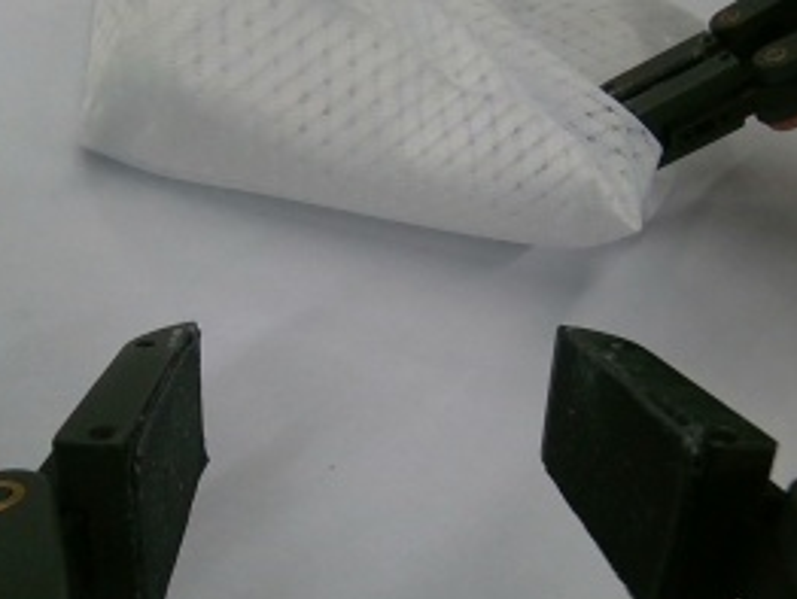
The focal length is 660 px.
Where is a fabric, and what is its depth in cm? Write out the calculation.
Location: (421, 114)
Edges: (86, 123), (637, 123)
Span in pixels = 637 − 86 = 551 px
True span ≈ 16.1 cm
Distance from the camera = focal length × true span ÷ span in pixels = 660 × 16.1 ÷ 551 = 19.3 cm
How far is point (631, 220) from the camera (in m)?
0.195
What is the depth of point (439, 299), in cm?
19.6
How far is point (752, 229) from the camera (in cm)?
25.2
